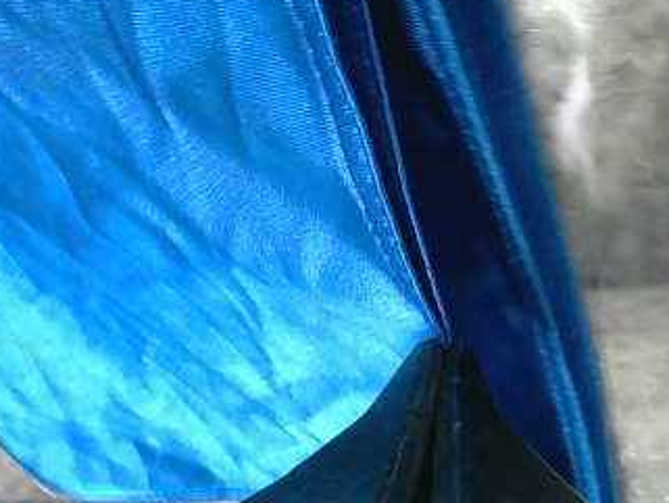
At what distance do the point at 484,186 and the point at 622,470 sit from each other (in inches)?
3.70

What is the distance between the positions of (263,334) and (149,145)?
0.056m

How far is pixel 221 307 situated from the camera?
0.201 metres

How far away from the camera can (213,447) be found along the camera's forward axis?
10.88 inches

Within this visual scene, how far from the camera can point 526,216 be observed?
0.130 m

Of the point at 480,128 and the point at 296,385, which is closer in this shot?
the point at 480,128

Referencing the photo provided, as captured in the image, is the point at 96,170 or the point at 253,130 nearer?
the point at 253,130

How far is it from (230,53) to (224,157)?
0.083 ft

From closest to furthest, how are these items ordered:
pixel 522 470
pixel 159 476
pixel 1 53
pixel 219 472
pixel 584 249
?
pixel 522 470
pixel 584 249
pixel 1 53
pixel 219 472
pixel 159 476

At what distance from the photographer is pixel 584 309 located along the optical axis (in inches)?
5.80

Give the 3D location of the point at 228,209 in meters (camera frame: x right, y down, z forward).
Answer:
(-0.020, -0.008, 0.168)

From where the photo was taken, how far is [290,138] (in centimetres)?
14.2

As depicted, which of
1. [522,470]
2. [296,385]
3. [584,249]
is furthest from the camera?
[296,385]

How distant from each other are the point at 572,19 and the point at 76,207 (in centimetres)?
13.5

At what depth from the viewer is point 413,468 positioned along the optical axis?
0.089m

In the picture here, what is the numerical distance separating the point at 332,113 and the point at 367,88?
0.034ft

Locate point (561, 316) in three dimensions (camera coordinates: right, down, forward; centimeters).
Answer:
(4.1, 1.2, 14.3)

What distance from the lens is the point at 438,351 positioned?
0.139 metres

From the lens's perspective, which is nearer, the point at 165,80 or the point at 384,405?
the point at 384,405

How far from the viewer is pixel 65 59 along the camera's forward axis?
6.40 inches

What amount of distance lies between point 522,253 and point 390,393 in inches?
1.34

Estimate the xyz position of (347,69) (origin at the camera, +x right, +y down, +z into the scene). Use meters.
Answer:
(0.002, -0.027, 0.123)

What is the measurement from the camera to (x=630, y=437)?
0.560ft
